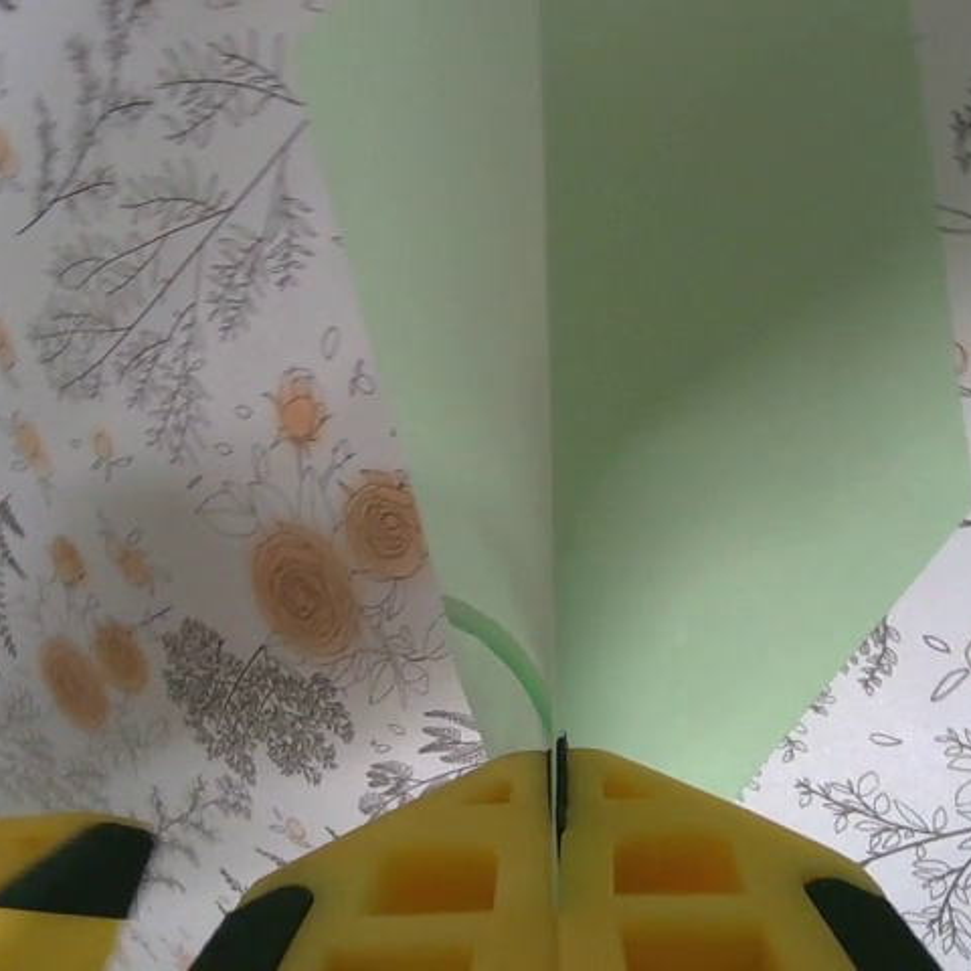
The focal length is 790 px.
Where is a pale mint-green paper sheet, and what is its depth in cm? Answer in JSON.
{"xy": [751, 486], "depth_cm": 15.2}
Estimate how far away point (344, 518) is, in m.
0.210
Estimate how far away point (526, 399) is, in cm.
17.1
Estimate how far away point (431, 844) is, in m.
0.070
